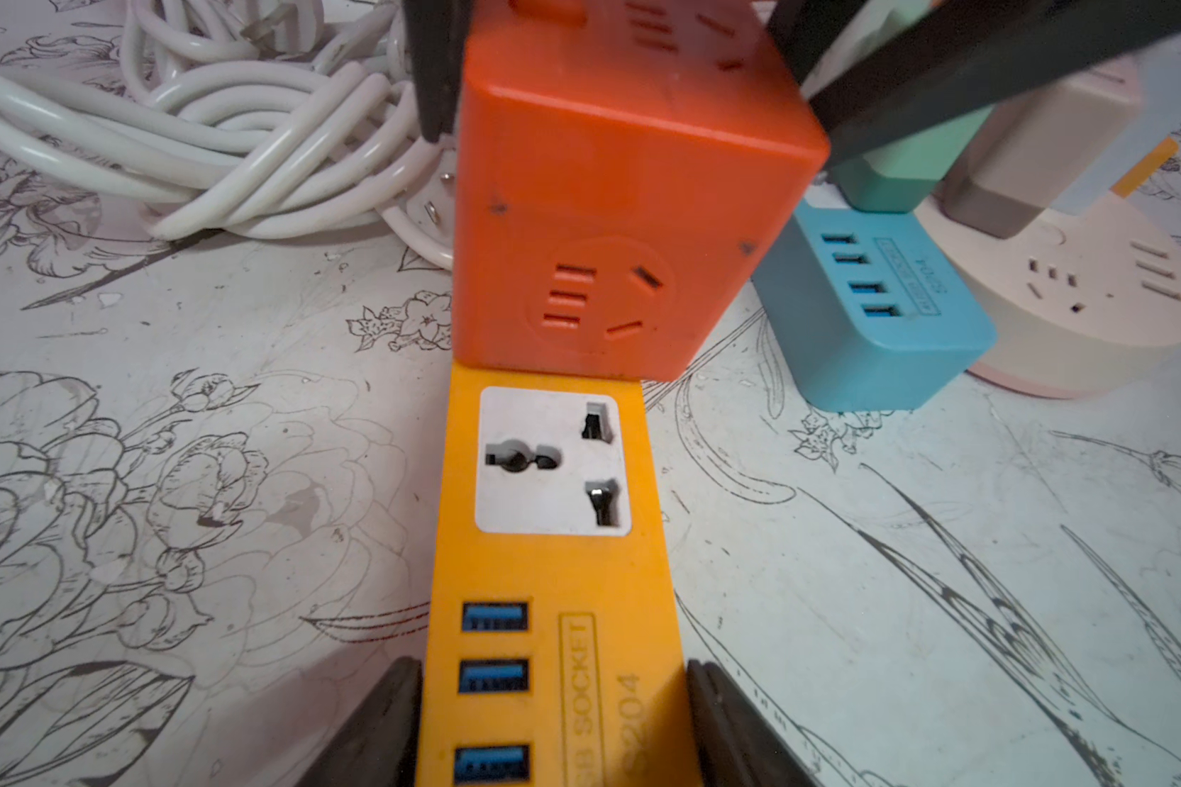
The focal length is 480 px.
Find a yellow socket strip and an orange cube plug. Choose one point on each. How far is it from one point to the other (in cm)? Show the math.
Yellow socket strip: at (547, 575), depth ≈ 8.6 cm
Orange cube plug: at (622, 206), depth ≈ 7.7 cm
Offset in the image plane ≈ 6.0 cm
Depth offset = 8.6 - 7.7 = 0.9 cm
Total distance = √(offset in the image plane² + depth offset²) = √(6.0² + 0.9²) = 6.1 cm
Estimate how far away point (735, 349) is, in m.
0.169
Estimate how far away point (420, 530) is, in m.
0.126
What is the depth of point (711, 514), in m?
0.137
